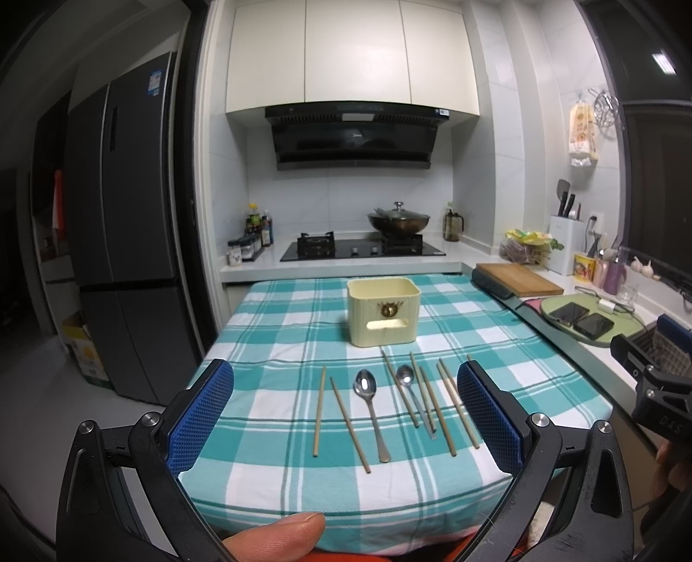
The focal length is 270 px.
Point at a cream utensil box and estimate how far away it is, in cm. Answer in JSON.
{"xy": [383, 305], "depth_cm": 57.5}
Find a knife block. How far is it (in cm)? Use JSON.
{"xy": [568, 231], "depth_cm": 80.9}
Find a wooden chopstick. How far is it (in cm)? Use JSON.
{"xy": [342, 407], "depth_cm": 43.0}
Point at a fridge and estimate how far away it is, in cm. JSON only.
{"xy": [147, 334], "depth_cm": 104.8}
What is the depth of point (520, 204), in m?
1.082
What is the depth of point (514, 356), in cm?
51.9
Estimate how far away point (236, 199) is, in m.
1.255
